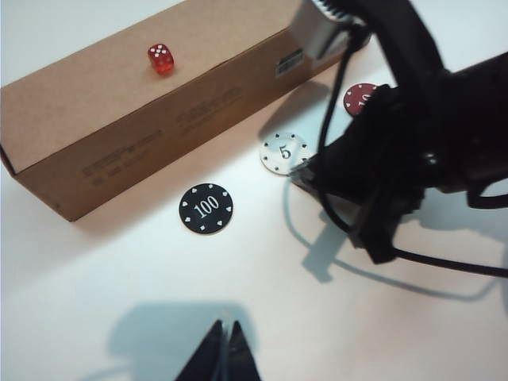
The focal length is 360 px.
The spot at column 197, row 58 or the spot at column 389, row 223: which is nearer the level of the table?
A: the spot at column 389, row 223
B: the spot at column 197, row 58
B
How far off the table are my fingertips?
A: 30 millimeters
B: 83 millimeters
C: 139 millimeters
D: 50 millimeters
C
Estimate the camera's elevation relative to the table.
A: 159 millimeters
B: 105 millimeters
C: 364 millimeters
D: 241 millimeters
D
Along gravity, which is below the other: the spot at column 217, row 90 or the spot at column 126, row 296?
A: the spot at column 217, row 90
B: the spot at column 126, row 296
B
